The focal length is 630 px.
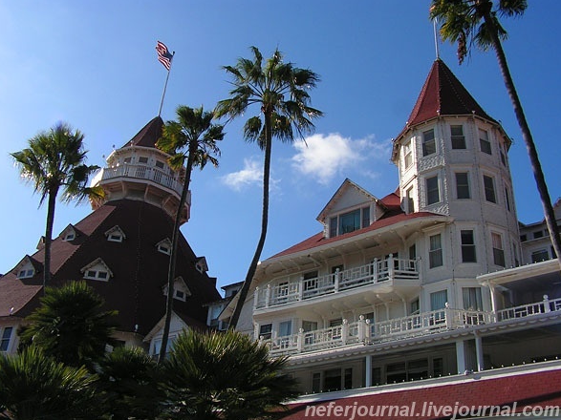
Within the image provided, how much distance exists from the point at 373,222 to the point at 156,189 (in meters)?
25.8

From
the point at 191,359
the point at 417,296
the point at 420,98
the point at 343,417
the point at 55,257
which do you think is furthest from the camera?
the point at 55,257

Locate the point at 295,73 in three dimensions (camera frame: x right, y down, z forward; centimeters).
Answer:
(76, -679, 3147)

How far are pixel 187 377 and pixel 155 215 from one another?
34.1 meters

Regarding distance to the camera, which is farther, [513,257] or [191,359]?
[513,257]

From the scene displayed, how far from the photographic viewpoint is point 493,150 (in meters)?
30.9

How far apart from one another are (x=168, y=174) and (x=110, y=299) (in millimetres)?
16411

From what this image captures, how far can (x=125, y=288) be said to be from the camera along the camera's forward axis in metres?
41.6

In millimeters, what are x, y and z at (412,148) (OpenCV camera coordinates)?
(6667, -3116, 31921)

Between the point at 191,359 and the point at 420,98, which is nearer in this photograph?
the point at 191,359

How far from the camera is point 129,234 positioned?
4692 centimetres

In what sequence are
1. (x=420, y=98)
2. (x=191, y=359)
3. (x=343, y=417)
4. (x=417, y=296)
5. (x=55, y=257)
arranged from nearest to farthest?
(x=191, y=359) < (x=343, y=417) < (x=417, y=296) < (x=420, y=98) < (x=55, y=257)

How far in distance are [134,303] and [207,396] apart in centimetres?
2436

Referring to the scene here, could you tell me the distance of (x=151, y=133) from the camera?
5700 cm

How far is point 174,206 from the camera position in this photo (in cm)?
5437

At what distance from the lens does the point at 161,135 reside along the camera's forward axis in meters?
57.6

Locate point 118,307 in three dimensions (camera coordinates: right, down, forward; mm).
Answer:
(-10209, 6192, 39827)

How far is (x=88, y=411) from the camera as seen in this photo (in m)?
19.3

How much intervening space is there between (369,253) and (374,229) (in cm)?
182

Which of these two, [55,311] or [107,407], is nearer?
[107,407]

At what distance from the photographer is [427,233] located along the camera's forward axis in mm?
28805

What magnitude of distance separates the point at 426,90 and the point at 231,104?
1070 cm

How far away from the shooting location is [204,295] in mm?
47156
